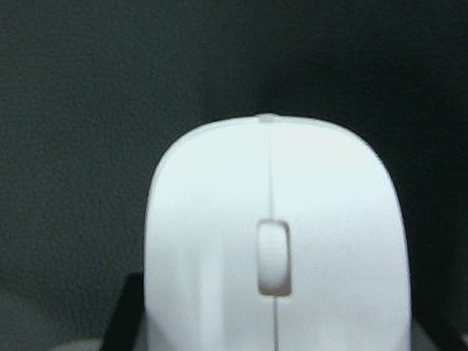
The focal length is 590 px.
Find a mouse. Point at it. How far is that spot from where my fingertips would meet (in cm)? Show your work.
Where the fingertips would meet: pixel (266, 302), depth ~ 16.0 cm
Mouse: pixel (277, 263), depth ~ 12.8 cm
Forward = object depth - fingertip depth = 12.8 - 16.0 = -3.2 cm
Right of the fingertips ~ 0.0 cm
Down from the fingertips ~ -2.0 cm
Straight-line distance = sqrt(forward**2 + right**2 + down**2) = sqrt((-3.2)**2 + 0.0**2 + (-2.0)**2) = 3.8 cm
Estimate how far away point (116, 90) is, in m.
0.18
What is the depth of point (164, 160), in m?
0.13
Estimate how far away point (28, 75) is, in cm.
17.7
